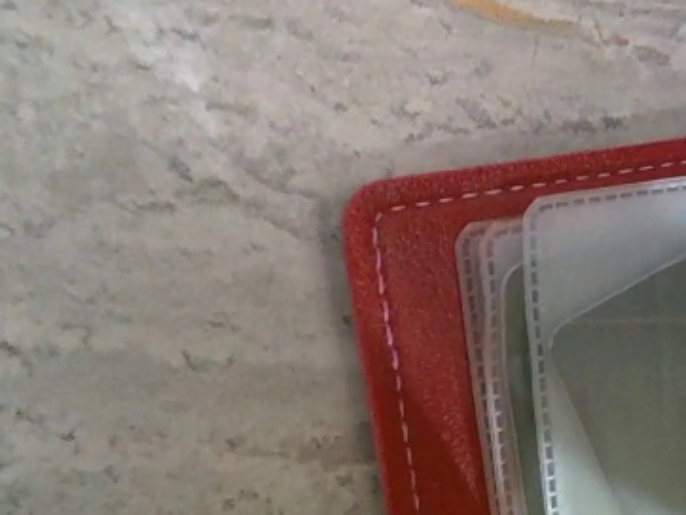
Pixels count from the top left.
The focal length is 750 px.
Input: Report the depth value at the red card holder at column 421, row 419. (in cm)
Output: In this image, the depth of the red card holder at column 421, row 419 is roughly 8.9 cm.
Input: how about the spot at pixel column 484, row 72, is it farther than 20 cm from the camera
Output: No
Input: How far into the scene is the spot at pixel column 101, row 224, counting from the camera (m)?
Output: The z-distance from the camera to the spot at pixel column 101, row 224 is 0.084 m.
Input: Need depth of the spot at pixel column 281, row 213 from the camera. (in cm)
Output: The depth of the spot at pixel column 281, row 213 is 8.8 cm.
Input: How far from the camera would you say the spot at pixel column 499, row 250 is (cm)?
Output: The spot at pixel column 499, row 250 has a depth from the camera of 8.9 cm.
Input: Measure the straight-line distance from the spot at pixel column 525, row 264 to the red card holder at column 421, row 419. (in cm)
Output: The distance of the spot at pixel column 525, row 264 from the red card holder at column 421, row 419 is about 2.3 cm.
